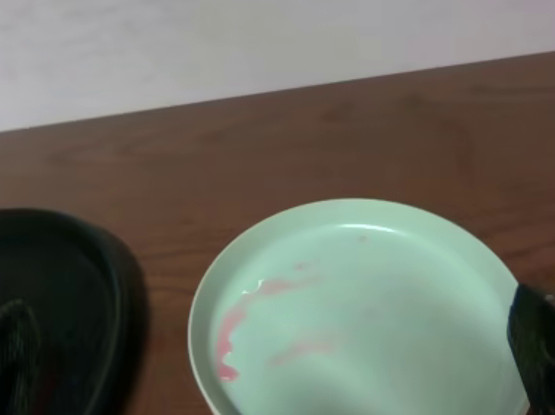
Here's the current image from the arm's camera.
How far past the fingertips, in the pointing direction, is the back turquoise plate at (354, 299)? 15.6 centimetres
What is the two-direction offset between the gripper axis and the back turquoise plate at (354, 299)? right: 5.6 centimetres / down: 12.8 centimetres
